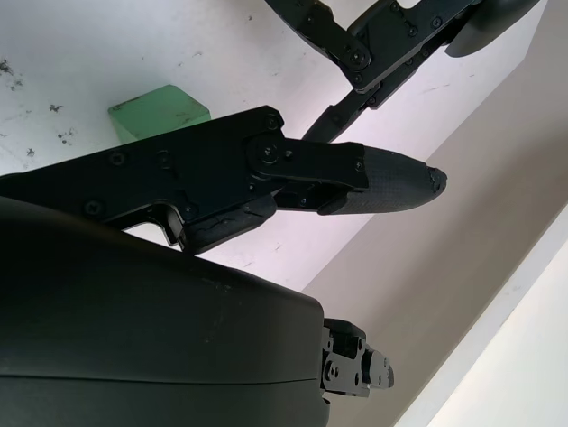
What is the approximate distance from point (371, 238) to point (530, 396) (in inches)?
17.90

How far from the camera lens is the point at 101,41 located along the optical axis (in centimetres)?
20.4

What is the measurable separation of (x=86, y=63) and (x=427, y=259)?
0.814 metres

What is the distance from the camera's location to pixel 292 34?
11.85 inches

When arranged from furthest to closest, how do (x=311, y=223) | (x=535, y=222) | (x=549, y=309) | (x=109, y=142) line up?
(x=535, y=222) > (x=549, y=309) > (x=311, y=223) > (x=109, y=142)

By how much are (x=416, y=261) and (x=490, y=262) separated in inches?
8.11

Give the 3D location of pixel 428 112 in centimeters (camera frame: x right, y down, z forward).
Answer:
(26.0, -18.1, 62.7)

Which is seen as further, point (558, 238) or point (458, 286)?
point (458, 286)

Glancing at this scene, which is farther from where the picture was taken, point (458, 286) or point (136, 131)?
point (458, 286)

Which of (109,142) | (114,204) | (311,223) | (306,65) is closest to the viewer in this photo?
(114,204)

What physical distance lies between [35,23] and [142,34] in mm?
55

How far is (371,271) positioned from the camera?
0.792 meters

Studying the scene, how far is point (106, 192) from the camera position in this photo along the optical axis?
0.075m

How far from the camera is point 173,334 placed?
0.206ft

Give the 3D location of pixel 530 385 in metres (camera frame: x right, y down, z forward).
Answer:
(0.510, 0.355, 0.712)

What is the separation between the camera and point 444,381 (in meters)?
0.649

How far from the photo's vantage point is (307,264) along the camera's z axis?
0.621 meters

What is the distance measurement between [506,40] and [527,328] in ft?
1.972

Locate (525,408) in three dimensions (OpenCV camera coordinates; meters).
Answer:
(0.489, 0.395, 0.698)

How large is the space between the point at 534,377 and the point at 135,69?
898mm

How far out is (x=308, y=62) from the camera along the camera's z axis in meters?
0.334

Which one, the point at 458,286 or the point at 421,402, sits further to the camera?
the point at 458,286

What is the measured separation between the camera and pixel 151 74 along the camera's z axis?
0.236 m
